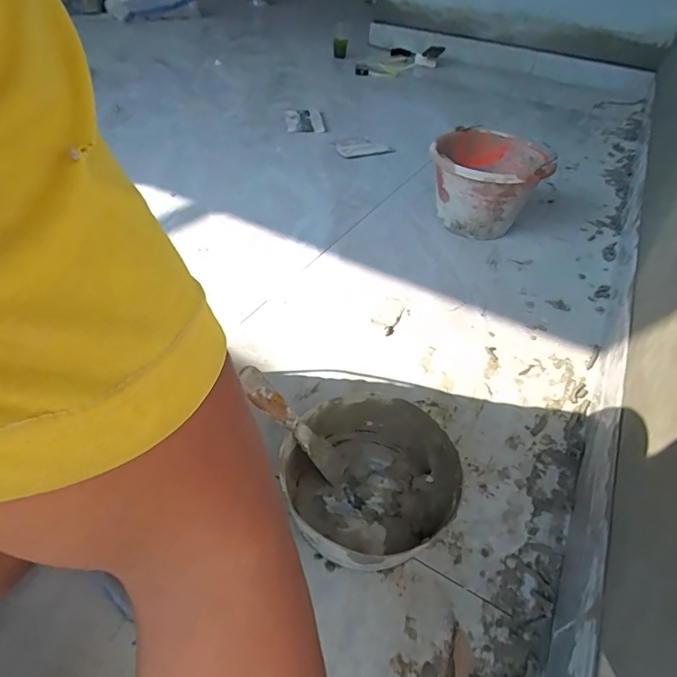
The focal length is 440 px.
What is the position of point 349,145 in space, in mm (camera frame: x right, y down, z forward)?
(32, -571, 1291)

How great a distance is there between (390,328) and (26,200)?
24.84 inches

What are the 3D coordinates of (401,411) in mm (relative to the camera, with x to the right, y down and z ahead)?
(76, 87, 522)

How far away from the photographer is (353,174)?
3.801 ft

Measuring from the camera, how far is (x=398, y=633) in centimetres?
40.5

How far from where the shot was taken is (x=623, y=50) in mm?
1901

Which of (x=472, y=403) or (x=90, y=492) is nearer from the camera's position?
(x=90, y=492)

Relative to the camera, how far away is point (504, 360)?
26.96 inches

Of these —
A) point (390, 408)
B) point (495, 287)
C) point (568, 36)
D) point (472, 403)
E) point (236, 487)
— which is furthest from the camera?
point (568, 36)

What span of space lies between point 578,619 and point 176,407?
0.408m

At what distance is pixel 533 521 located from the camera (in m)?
0.494

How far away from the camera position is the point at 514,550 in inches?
18.49

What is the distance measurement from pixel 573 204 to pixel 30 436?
1314 millimetres

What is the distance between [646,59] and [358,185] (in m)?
1.769

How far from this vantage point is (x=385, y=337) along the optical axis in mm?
711

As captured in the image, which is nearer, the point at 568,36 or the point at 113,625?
the point at 113,625

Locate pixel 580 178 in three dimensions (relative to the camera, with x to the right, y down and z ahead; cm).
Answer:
(71.4, -47.3, 129.3)

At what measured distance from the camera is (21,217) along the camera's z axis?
0.099 meters

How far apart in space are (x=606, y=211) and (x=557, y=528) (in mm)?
914

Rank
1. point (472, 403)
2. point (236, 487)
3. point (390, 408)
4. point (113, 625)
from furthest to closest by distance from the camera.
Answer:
point (472, 403), point (390, 408), point (113, 625), point (236, 487)

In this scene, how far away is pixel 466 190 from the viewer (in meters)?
0.871

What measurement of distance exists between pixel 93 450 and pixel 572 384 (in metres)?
0.686
